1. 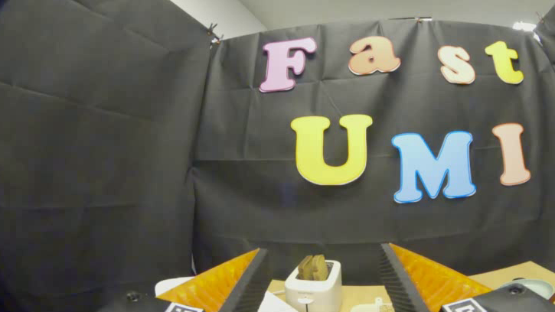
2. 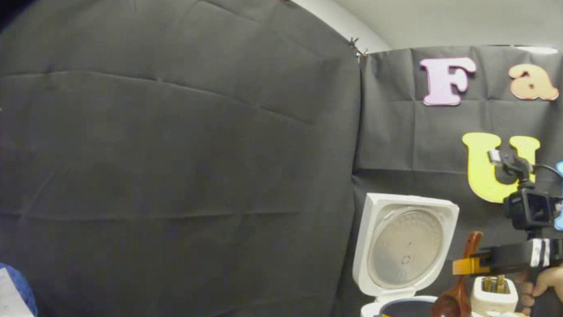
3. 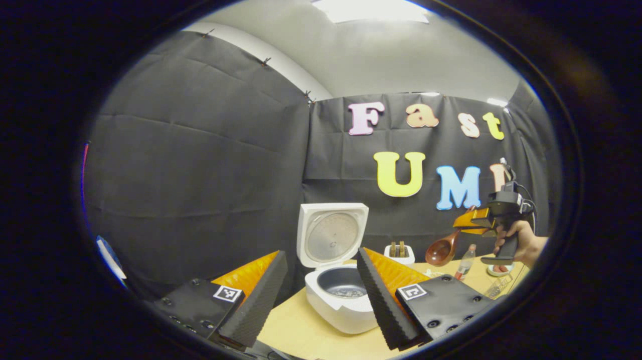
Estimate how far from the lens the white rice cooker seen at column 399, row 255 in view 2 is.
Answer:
49.9 cm
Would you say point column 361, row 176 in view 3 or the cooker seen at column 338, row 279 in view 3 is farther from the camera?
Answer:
point column 361, row 176 in view 3
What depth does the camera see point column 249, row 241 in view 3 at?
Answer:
77.1 cm
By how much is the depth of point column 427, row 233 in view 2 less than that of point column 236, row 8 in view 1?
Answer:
204.3 cm
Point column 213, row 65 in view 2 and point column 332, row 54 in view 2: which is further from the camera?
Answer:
point column 332, row 54 in view 2
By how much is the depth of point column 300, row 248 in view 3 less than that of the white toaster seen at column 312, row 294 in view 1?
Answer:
7.5 cm
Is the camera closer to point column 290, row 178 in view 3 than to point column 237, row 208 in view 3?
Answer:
no
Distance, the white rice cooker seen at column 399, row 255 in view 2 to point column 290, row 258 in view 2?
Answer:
52.9 cm
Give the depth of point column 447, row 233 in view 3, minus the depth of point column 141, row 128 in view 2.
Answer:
11.8 cm
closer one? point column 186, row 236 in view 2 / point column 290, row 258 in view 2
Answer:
point column 186, row 236 in view 2
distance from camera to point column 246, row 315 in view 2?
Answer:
76.3 cm
